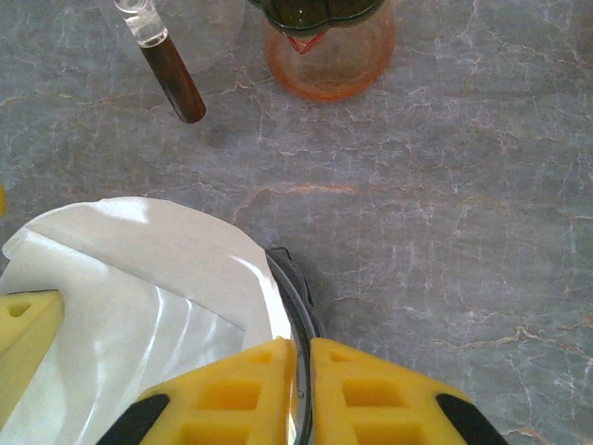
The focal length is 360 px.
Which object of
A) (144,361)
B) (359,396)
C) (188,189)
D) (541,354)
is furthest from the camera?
(188,189)

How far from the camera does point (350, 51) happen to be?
29.7 cm

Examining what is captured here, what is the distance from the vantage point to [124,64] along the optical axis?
32.8 cm

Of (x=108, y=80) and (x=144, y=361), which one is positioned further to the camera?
(x=108, y=80)

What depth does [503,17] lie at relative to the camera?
0.285m

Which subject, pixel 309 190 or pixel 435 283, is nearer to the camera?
pixel 435 283

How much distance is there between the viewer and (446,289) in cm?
26.4

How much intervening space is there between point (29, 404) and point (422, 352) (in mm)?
231

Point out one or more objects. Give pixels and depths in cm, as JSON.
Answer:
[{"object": "filter", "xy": [139, 278], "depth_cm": 12.4}]

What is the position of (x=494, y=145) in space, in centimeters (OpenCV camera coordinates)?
(14.7, -5.6, 27.3)

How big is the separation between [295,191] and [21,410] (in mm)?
211

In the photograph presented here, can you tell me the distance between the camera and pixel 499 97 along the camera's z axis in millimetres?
277

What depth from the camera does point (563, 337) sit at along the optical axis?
0.249 m

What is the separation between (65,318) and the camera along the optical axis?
116 mm

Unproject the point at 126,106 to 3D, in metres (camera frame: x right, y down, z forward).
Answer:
(-0.155, -0.101, 0.322)

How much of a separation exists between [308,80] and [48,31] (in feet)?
0.855

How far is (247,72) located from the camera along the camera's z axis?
309mm

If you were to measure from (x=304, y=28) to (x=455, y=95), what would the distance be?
141 millimetres
